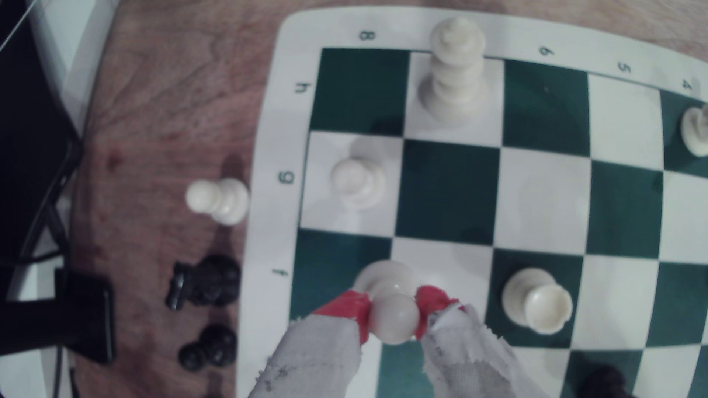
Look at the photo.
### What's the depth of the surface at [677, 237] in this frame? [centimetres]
15.1 centimetres

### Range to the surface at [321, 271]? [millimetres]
174 millimetres

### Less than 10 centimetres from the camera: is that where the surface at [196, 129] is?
no

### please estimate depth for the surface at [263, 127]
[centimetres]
18.2 centimetres

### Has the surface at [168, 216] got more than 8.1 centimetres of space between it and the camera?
yes

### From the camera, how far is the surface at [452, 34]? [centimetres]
11.4 centimetres

